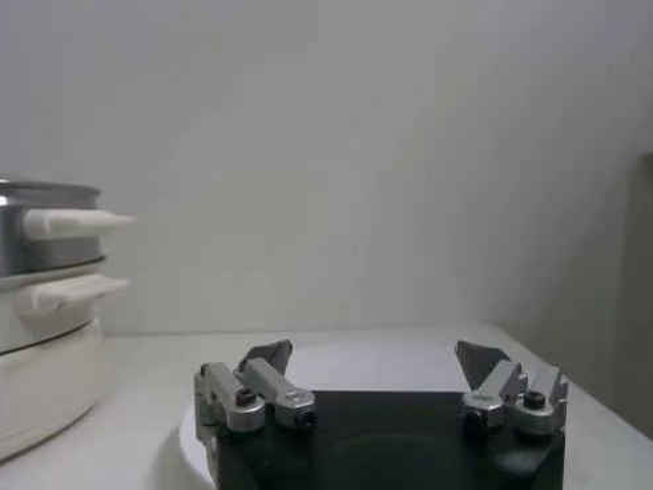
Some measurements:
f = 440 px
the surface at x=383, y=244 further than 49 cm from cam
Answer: Yes.
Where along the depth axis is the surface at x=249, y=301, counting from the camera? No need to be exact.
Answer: ~72 cm.
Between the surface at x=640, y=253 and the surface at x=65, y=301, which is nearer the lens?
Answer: The surface at x=65, y=301.
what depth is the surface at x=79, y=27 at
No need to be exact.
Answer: ~70 cm.
